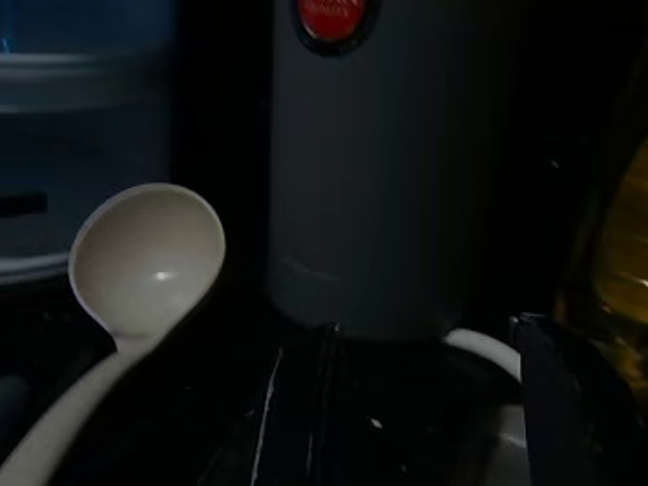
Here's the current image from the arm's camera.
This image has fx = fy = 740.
The white spoon at column 146, row 260 and the grey flask at column 375, row 79: which is further from the camera? Return JSON.
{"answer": "white spoon"}
Tell me the distance from the viewpoint to the spot at pixel column 603, row 302. Report lengths in mm. Return JSON.
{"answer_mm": 364}
What distance is the spot at pixel column 504, row 457 from the camera at, in mm? Return JSON.
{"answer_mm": 334}
What's the distance from my viewpoint to the spot at pixel column 413, row 320, in mm? Return JSON.
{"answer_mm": 354}
So which is further, the spot at pixel column 112, row 269 or the spot at pixel column 440, row 72? Return JSON.
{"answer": "spot at pixel column 112, row 269"}
What's the camera's distance to the spot at pixel column 424, row 264, in mm? Return JSON.
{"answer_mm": 342}
